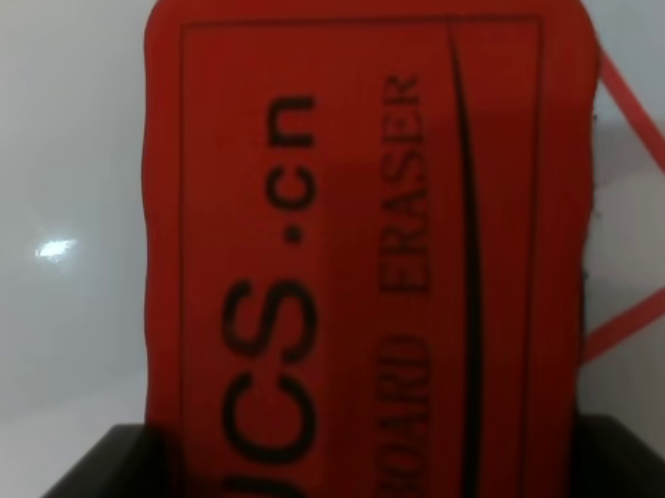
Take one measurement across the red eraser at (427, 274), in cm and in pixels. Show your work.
Real span ≈ 4.8 cm
Opposite edges: (149, 274), (580, 274)
Apparent span = 580 - 149 = 431 px
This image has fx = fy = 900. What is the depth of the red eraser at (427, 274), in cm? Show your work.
Depth = focal length * real span / apparent span = 900 * 4.8 / 431 = 10.0 cm
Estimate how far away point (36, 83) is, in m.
0.130
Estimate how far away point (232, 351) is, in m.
0.103
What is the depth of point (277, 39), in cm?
10.1
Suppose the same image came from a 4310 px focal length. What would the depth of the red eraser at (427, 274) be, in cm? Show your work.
Depth = focal length * real span / apparent span = 4310 * 4.8 / 431 = 48.0 cm
